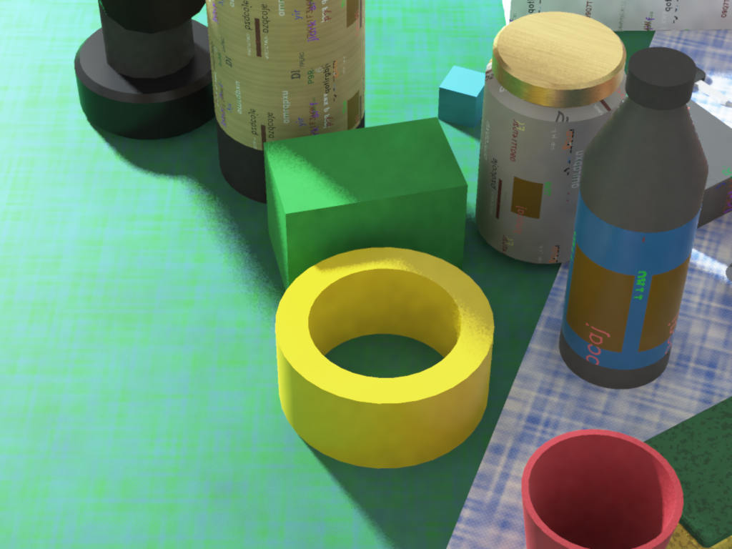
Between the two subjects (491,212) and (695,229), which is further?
(491,212)

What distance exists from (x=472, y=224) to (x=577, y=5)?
0.688 feet

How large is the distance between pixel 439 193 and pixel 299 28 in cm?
11.4

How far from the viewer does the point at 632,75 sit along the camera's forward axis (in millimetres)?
653

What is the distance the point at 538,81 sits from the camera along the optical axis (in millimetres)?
743

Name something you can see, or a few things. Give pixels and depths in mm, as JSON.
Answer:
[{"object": "jar", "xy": [542, 129], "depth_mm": 756}, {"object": "block", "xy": [462, 97], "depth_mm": 906}]

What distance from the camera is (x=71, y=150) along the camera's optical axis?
2.956ft

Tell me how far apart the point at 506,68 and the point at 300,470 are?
22.8cm

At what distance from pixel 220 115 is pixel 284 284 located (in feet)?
0.358

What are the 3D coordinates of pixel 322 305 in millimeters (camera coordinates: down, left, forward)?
(16, 22, 751)

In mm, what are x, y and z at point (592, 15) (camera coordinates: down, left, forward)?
(-173, -151, 984)

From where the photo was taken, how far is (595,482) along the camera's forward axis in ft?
2.147

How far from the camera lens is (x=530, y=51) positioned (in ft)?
2.498

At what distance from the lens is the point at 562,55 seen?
29.89 inches

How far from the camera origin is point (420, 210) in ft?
2.559

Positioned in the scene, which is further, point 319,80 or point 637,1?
point 637,1

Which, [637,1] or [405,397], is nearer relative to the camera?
[405,397]

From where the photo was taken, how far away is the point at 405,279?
75.9cm
